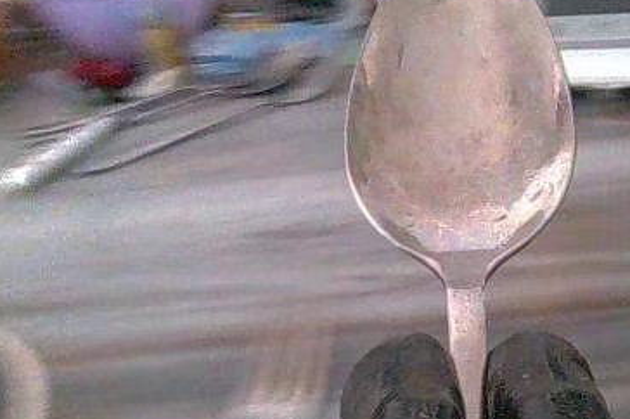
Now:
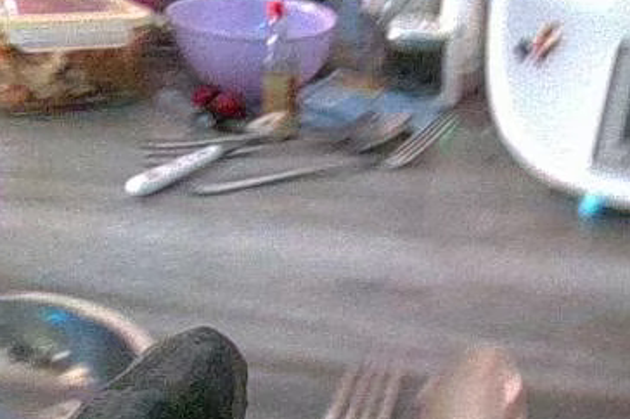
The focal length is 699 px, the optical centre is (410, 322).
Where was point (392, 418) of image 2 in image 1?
[331, 378]
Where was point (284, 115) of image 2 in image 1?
[179, 71]
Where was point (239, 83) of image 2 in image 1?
[121, 46]
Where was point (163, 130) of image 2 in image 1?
[48, 115]
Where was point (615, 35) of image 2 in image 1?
out of view
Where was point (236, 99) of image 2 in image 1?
[123, 65]
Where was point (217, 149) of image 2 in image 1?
[106, 123]
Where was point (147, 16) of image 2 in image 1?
out of view
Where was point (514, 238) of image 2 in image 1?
hidden
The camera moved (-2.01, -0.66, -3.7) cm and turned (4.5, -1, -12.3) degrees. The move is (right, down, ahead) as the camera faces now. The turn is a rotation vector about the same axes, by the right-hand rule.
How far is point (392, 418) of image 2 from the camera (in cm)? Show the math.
Match in image 1: (331, 378)
Lens distortion: small
Without the rotation = (331, 378) rotated by (-4.5, 1, 12.3) degrees = (327, 416)
Disparity in x = 327 - 392 = -65 px
Pixels from centre = 327 - 410 = -83 px
Depth = (focal length · move right - pixels from centre · move ahead) / disparity = (699 · (-2.01) - (-83) · (-3.7)) / (-65) = (-1404.99 - 307.1) / (-65) = -1712.09 / (-65) = 26.3 cm
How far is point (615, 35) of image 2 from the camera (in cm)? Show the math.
Match in image 1: out of view, so can't triangulate
Estimated depth ≈ 42.4 cm
